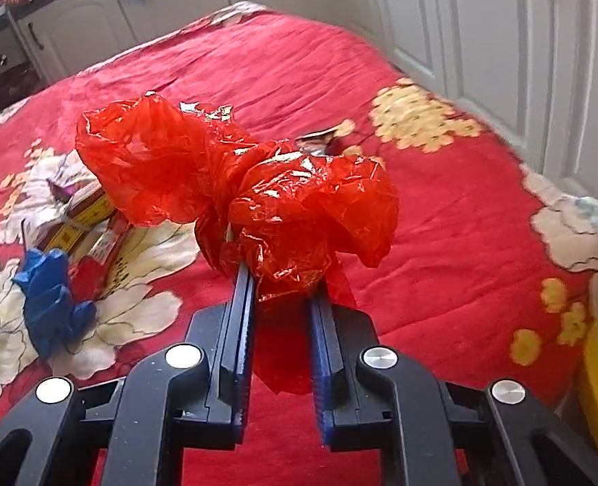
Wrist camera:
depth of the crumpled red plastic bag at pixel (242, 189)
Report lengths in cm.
12.3 cm

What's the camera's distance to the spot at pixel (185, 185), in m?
0.137 m

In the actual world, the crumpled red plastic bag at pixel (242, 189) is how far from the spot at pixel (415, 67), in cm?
123.7 cm

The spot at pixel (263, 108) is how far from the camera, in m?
0.365 m

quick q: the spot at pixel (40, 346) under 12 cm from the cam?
No

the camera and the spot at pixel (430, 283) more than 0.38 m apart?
No

